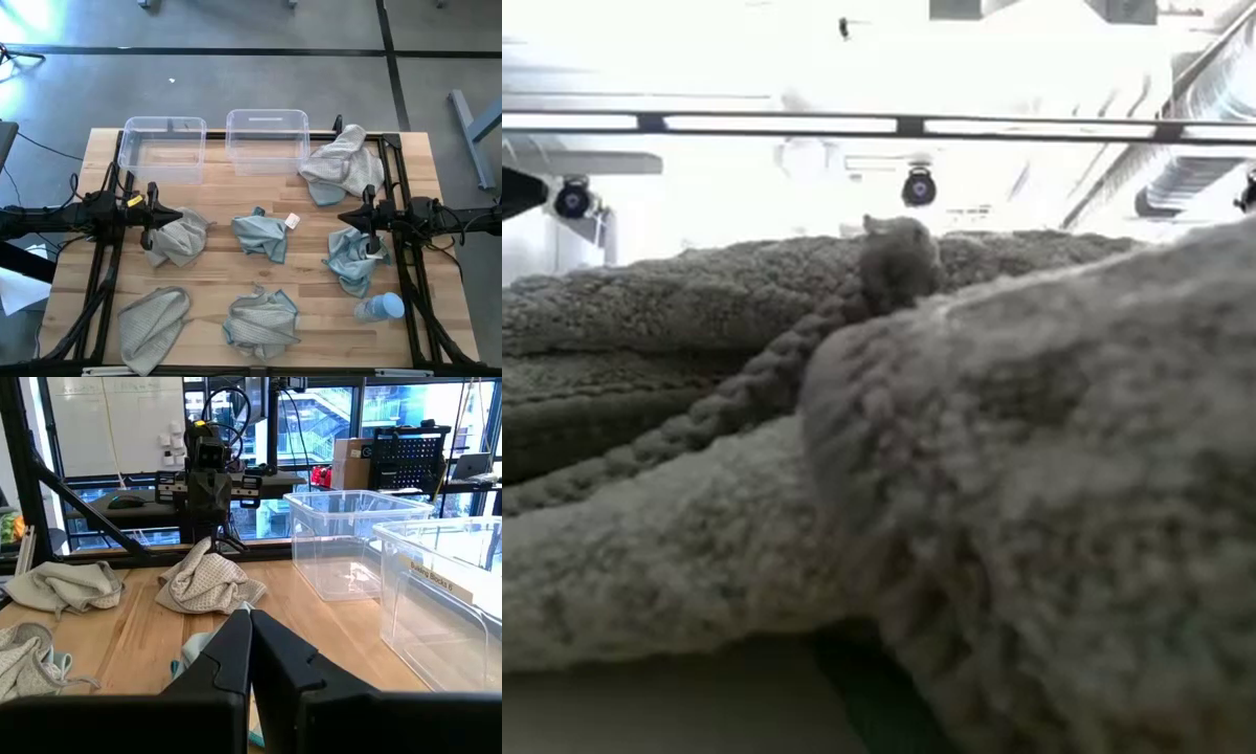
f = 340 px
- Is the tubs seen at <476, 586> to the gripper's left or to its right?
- right
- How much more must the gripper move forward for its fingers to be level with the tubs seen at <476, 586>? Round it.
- 6 in
